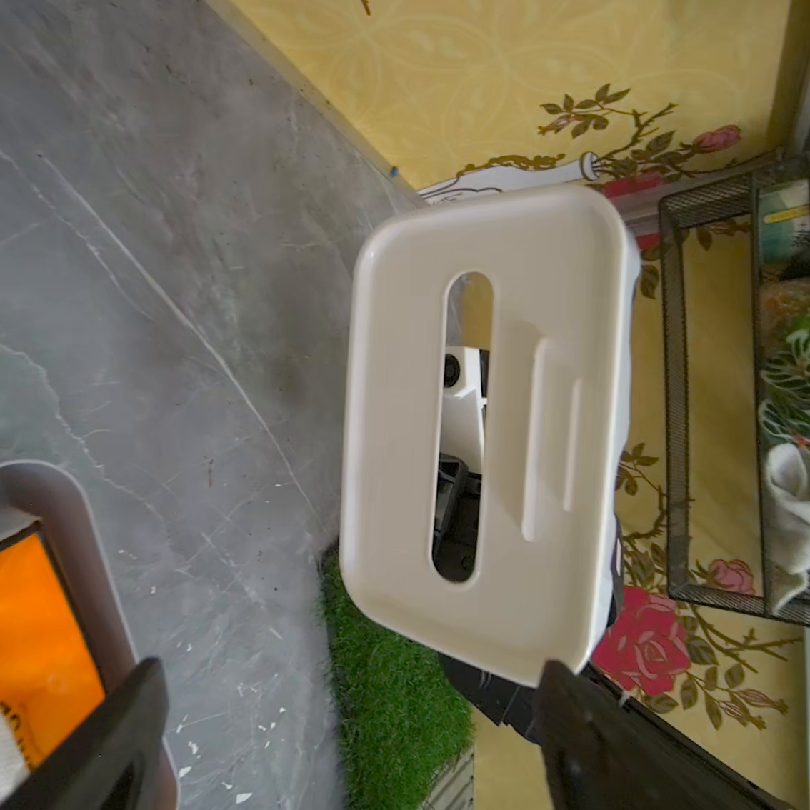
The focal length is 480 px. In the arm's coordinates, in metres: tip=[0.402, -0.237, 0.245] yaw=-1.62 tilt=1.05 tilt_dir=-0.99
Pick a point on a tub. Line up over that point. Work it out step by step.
Tub: pixel (71, 505)
Spot straight below the gripper: (19, 576)
Error right in the image ~ 0.018 m
Error up in the image ~ 0.023 m
Image right, in the arm's axes = (cos(yaw), sin(yaw)) = (cos(-1.62), sin(-1.62)) = (-0.049, -0.999)
Image up, in the arm's axes = (-sin(yaw), cos(yaw)) = (0.999, -0.049)
Move = error right * image right + error up * image up = 0.018 * (-0.049, -0.999) + 0.023 * (0.999, -0.049) = (0.022, -0.019) m
Target = tip + move = (0.402, -0.237) + (0.022, -0.019) = (0.424, -0.256) m
Distance to move = sqrt(0.022**2 + (-0.019)**2) = 0.029 m
Lined up to begin with (within 0.02 m)? 0.029 >= 0.02, so no
